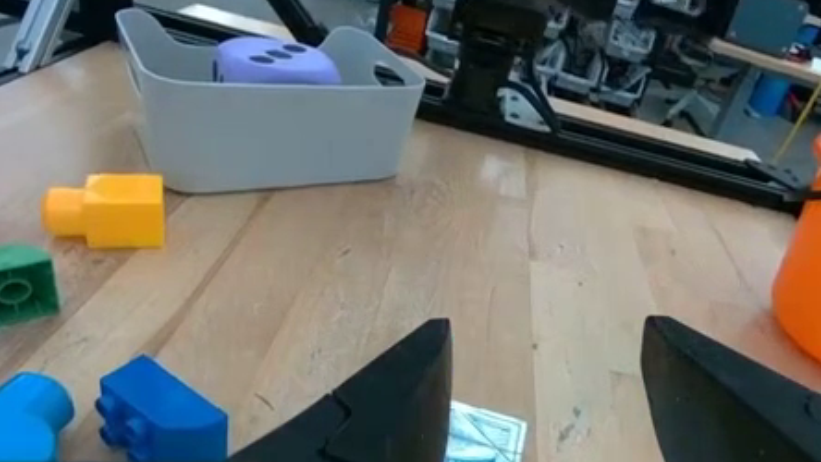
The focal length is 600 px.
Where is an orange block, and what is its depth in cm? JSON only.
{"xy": [108, 213], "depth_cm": 32.2}
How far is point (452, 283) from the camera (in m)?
0.387
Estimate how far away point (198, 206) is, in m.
0.389
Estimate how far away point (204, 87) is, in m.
0.353
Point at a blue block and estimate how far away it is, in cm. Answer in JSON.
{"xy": [161, 420], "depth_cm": 21.9}
